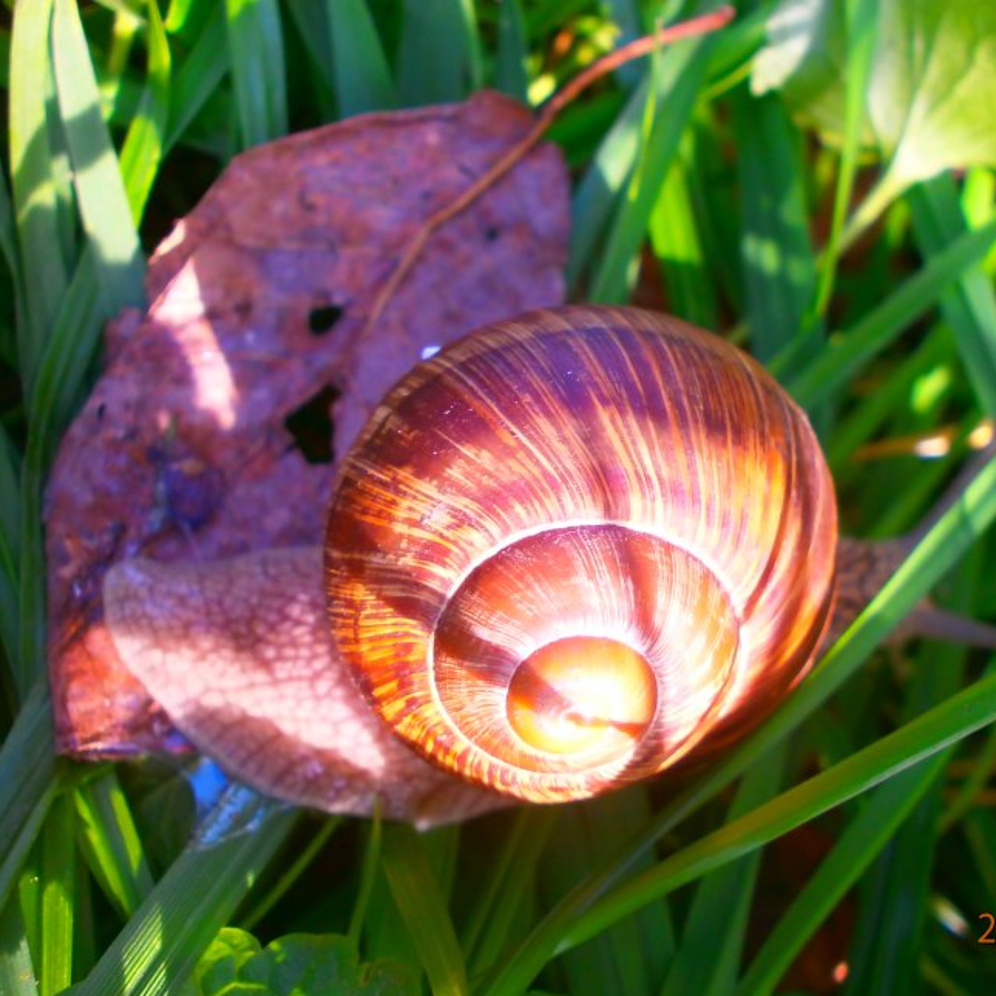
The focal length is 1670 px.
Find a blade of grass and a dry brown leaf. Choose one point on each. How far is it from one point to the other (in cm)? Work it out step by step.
Blade of grass: pixel (908, 298), depth ~ 12.7 cm
Dry brown leaf: pixel (278, 357), depth ~ 12.1 cm
Gap in the image plane ~ 4.7 cm
Depth gap = 12.7 - 12.1 = 0.6 cm
Total distance = sqrt(gap in the image plane**2 + depth gap**2) = sqrt(4.7**2 + 0.6**2) = 4.7 cm
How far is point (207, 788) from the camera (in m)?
0.115
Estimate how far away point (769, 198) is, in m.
0.135
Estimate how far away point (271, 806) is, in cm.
11.5
